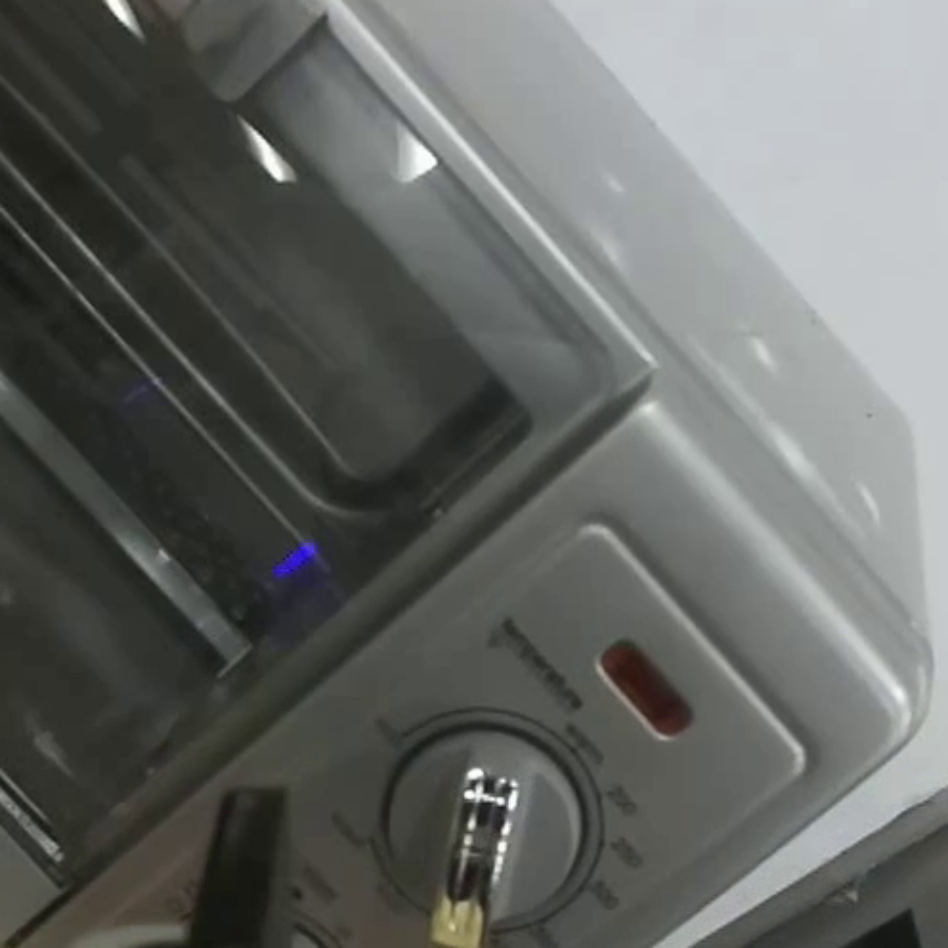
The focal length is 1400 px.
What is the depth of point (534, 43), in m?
0.33
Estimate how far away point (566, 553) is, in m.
0.25
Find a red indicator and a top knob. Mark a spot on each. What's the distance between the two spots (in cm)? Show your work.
Red indicator: at (645, 690), depth ≈ 25.1 cm
Top knob: at (480, 830), depth ≈ 24.6 cm
Offset across the image ≈ 3.8 cm
Depth offset = 25.1 - 24.6 = 0.5 cm
Straight-line distance = sqrt(offset across the image^2 + depth offset^2) = sqrt(3.8^2 + 0.5^2) = 3.8 cm
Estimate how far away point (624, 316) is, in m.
0.25
